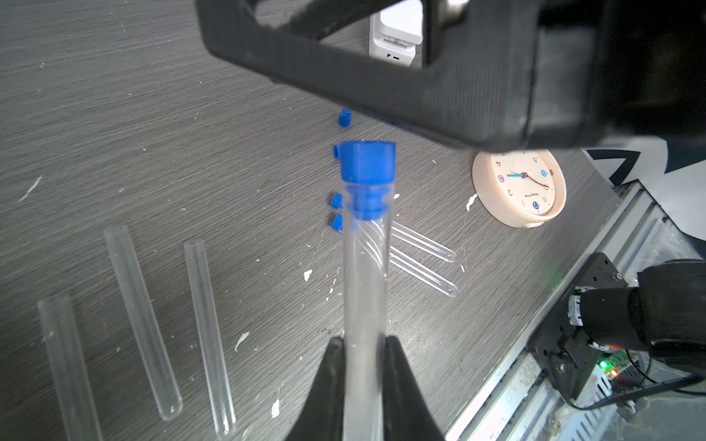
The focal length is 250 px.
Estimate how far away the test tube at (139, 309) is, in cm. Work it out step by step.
Physical span ≈ 15.6 cm
Endpoints: (113, 226), (174, 417)
Span in the image = √((174 - 113)² + (417 - 226)²) = 201 px
Depth = focal length · physical span / span in the image = 250 · 15.6 / 201 = 19.4 cm
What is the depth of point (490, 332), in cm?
28.4
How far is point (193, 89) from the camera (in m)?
0.278
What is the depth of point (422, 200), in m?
0.316
